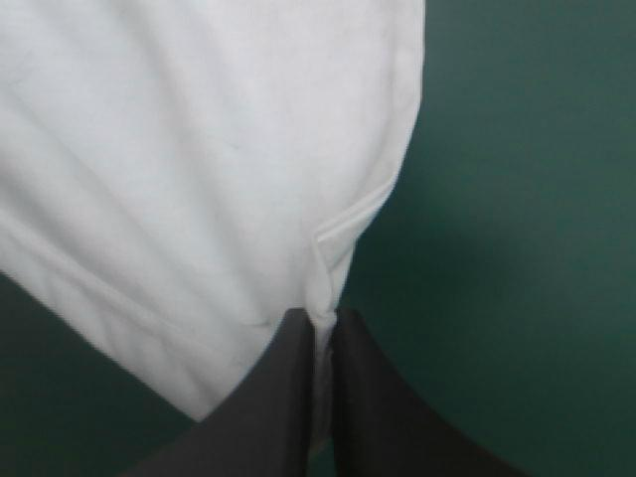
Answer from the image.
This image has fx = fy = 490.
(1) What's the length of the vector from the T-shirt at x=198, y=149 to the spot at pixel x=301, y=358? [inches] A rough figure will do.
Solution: The distance is about 4 inches.
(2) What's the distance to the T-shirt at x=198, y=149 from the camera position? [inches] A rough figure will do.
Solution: I'd estimate 7 inches.
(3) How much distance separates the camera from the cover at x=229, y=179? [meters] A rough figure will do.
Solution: Roughly 0.17 meters.
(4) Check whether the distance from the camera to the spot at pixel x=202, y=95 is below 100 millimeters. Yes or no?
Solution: No
